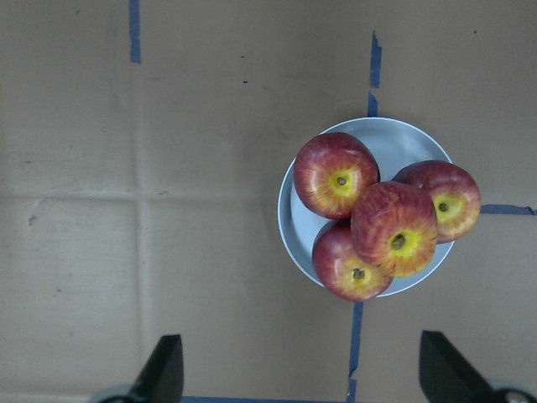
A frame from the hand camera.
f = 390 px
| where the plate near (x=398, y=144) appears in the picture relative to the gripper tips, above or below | above |
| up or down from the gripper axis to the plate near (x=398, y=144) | up |
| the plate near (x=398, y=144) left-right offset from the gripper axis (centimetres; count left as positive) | -11.4 |
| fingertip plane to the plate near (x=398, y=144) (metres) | 0.234 |
